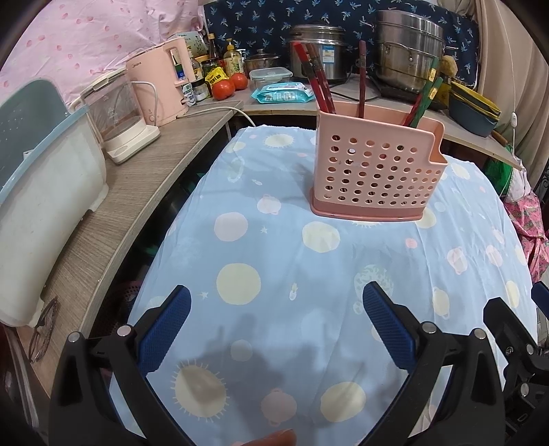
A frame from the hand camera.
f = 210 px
In the actual world, the spot at pixel (x=324, y=384) is how far from the spot at pixel (x=193, y=291)? (Unit: cm) 18.1 cm.
In the actual world, the spot at pixel (x=384, y=234) is how far from the spot at pixel (x=133, y=197)? (Unit: cm) 39.0 cm.
In the actual world, the spot at pixel (x=233, y=261) is how far from the spot at pixel (x=311, y=374)? (Unit: cm) 16.0 cm.
I need to know which is nearer the camera, the spot at pixel (x=407, y=242) or the spot at pixel (x=311, y=374). The spot at pixel (x=311, y=374).
The spot at pixel (x=324, y=384) vs the spot at pixel (x=233, y=261): is the first one nearer the camera? Yes.
Need the farther of the spot at pixel (x=133, y=197) and the spot at pixel (x=193, y=291) from the camera. The spot at pixel (x=133, y=197).
In this picture, how far from the camera is the spot at pixel (x=384, y=234)? (Unit: cm) 26.2 cm.
